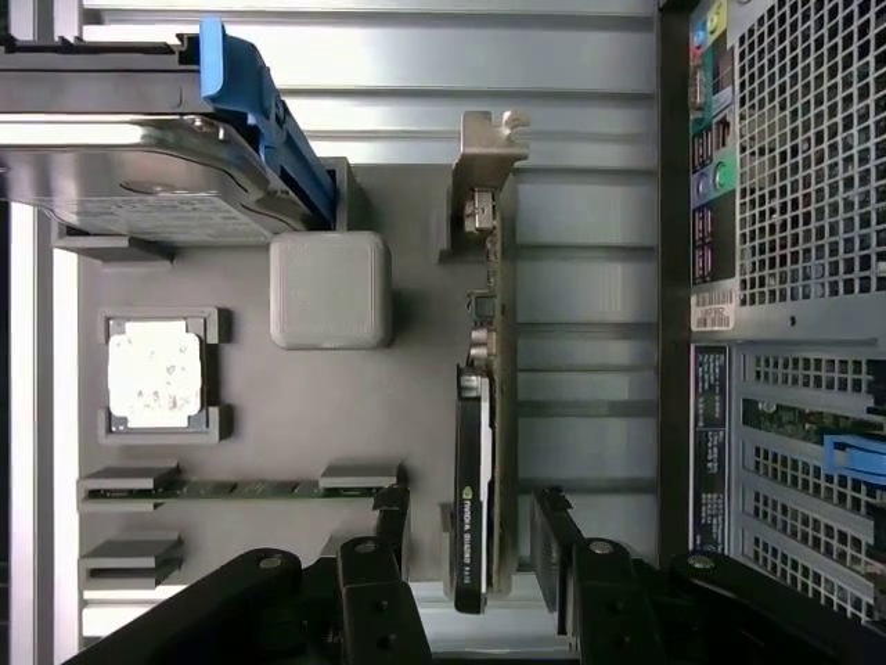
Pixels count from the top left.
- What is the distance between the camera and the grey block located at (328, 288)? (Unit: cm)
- About 13.1 cm.
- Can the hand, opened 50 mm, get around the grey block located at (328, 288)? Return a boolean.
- true
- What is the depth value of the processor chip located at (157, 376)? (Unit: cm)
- 25.4 cm.
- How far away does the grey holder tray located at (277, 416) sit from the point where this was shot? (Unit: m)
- Its depth is about 0.272 m.
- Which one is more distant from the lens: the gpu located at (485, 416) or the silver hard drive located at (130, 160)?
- The gpu is the more distant one.
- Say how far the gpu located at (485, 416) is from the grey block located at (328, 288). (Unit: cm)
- Somewhere around 8.8 cm.
